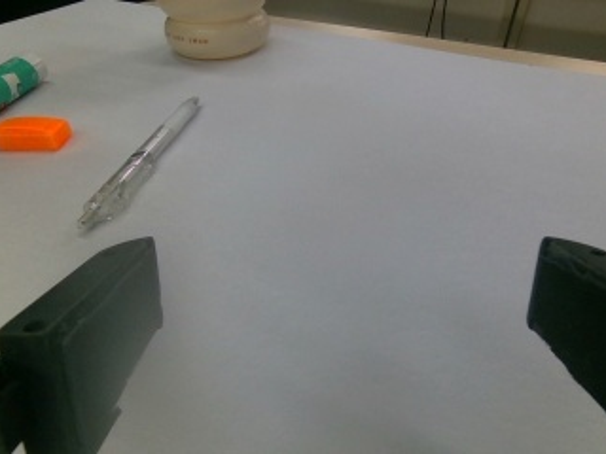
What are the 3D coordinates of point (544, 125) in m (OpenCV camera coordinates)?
(0.163, -0.068, 0.275)

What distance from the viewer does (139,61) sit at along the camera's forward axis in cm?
38.9

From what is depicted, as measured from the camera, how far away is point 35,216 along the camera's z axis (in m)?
0.218

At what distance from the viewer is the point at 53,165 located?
0.255m

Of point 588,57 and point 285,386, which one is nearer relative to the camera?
point 285,386

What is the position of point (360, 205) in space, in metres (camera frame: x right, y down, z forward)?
(0.030, -0.011, 0.216)

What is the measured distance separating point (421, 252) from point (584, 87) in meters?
0.240

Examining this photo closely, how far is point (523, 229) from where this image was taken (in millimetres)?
198

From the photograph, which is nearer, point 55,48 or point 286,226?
point 286,226

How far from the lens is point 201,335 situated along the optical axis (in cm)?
15.8

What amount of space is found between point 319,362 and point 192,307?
0.057 m

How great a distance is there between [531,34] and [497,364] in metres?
1.460

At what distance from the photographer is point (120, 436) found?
13.1cm

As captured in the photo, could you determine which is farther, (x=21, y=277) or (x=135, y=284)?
(x=21, y=277)

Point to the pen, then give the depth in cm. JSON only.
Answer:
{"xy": [139, 165], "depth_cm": 23.9}

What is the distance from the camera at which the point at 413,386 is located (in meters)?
0.140

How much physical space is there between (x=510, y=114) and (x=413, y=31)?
1296 millimetres

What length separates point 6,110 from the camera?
1.044 feet
